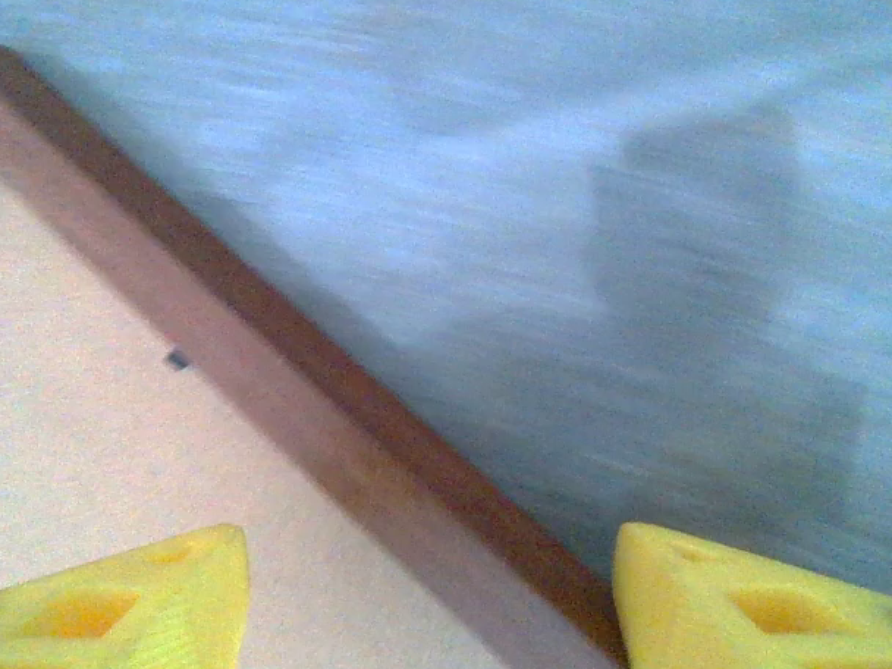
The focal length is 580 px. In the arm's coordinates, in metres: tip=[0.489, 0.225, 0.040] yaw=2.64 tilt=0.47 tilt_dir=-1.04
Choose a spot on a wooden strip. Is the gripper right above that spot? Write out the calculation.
Wooden strip: at (512, 583)
Going straight down, the gripper lands at: (430, 552)
Error right in the picture ≈ 0.015 m
Error up in the picture ≈ 0.001 m
Picture right, in the arm's axes = (cos(yaw), sin(yaw)) = (cos(2.64), sin(2.64)) = (-0.877, 0.481)
Picture up, in the arm's axes = (-sin(yaw), cos(yaw)) = (-0.481, -0.877)
Move = error right · picture right + error up · picture up = 0.015 · (-0.877, 0.481) + 0.001 · (-0.481, -0.877) = (-0.014, 0.006) m
Goal = tip + move = (0.489, 0.225) + (-0.014, 0.006) = (0.475, 0.231) m
Distance to move = √((-0.014)² + 0.006²) = 0.015 m
Lined up (within 0.02 m)? 0.015 < 0.02, so yes
